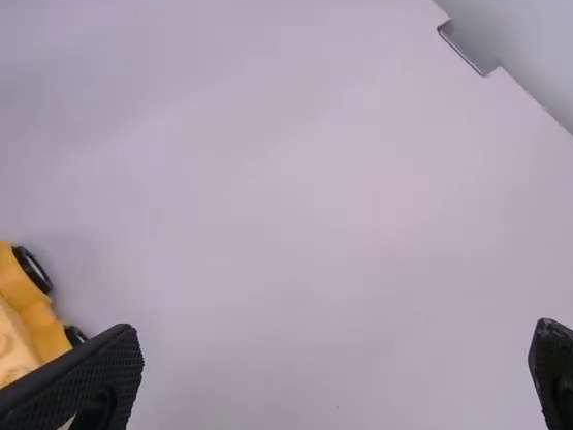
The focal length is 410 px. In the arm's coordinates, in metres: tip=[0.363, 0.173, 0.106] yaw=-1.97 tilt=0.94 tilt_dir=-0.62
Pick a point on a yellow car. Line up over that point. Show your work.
Yellow car: pixel (35, 336)
Going straight down, the gripper lands at: (261, 374)
Offset right in the image ≈ -0.104 m
Offset up in the image ≈ 0.014 m
Image right, in the arm's axes = (cos(yaw), sin(yaw)) = (cos(-1.97), sin(-1.97)) = (-0.389, -0.921)
Image up, in the arm's axes = (-sin(yaw), cos(yaw)) = (0.921, -0.389)
Move = offset right × image right + offset up × image up = -0.104 × (-0.389, -0.921) + 0.014 × (0.921, -0.389) = (0.053, 0.090) m
Target = tip + move = (0.363, 0.173) + (0.053, 0.090) = (0.416, 0.263) m
Length of the move = √(0.053² + 0.090²) = 0.104 m
Lined up already (within 0.02 m)? 0.104 ≥ 0.02, so no
